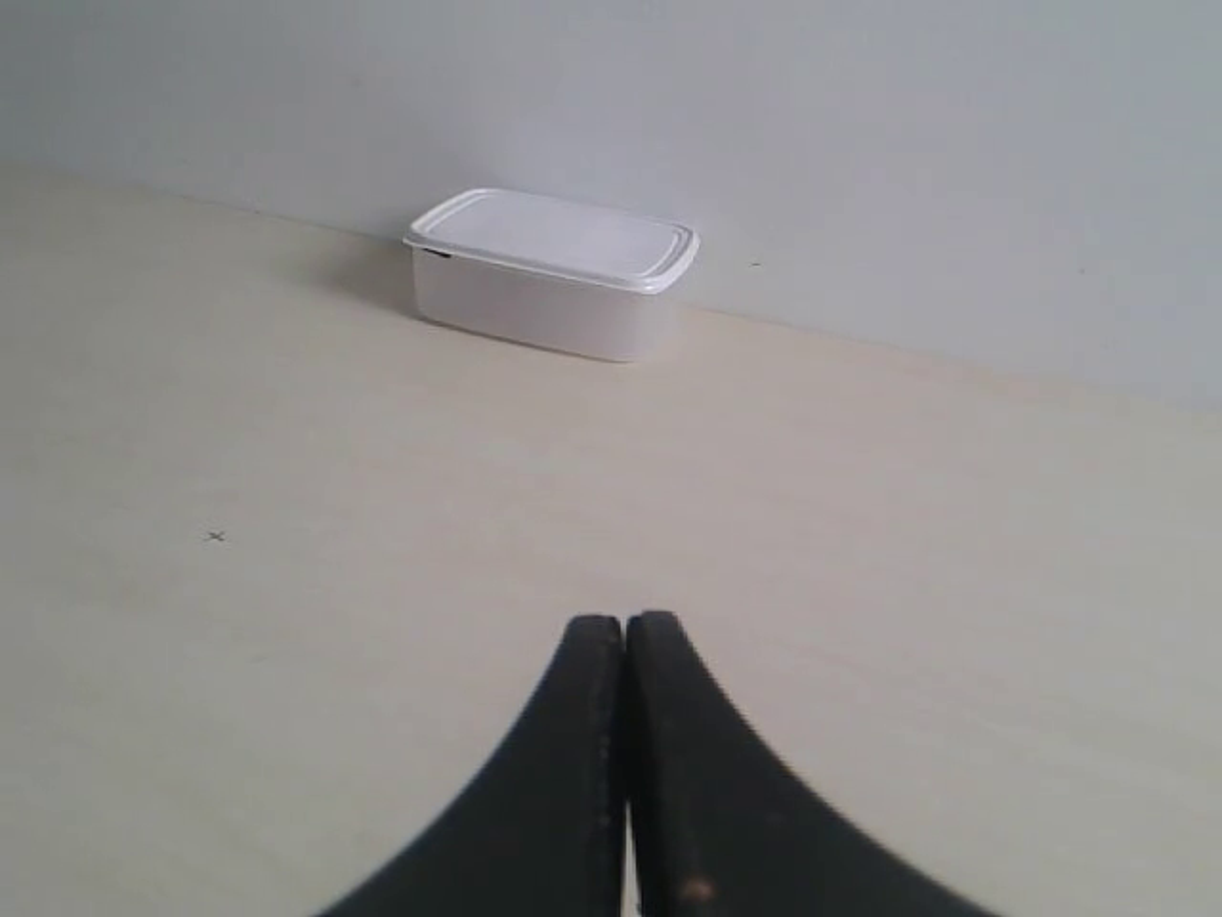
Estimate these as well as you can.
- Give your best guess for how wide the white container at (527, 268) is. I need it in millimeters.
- Roughly 174 mm.
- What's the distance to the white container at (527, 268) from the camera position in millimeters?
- Close to 607 mm.
